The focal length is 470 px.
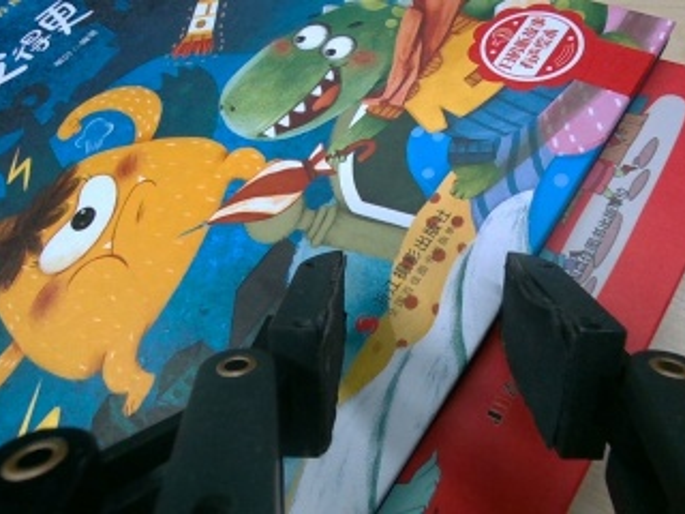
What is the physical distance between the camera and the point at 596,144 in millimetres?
113

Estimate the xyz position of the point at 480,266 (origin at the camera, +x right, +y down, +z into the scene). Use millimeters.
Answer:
(29, 2, 97)

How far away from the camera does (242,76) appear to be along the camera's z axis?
0.533 feet

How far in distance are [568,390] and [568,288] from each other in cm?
1.8

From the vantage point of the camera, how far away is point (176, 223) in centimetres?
12.9

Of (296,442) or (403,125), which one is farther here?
(403,125)

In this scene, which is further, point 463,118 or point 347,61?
point 347,61

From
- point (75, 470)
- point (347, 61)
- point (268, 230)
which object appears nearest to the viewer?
point (75, 470)

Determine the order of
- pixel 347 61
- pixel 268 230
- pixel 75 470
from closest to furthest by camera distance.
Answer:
pixel 75 470
pixel 268 230
pixel 347 61

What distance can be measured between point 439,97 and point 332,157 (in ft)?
0.114

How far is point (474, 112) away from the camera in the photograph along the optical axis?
12.2 cm

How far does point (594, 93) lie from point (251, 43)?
0.385ft

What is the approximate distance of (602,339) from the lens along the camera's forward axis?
6.2cm

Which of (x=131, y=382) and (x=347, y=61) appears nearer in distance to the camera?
(x=131, y=382)

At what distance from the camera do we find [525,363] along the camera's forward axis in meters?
0.078

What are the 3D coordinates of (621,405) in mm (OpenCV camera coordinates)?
(40, 21, 62)

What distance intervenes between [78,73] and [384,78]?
126 millimetres

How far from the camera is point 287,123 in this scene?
14.2 cm

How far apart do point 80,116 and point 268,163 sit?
0.088 metres

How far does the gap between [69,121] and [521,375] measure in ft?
0.579

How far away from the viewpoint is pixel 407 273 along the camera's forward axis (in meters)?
0.101

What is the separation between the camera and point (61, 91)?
0.612ft

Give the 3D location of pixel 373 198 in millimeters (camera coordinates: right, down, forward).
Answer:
(8, -15, 116)
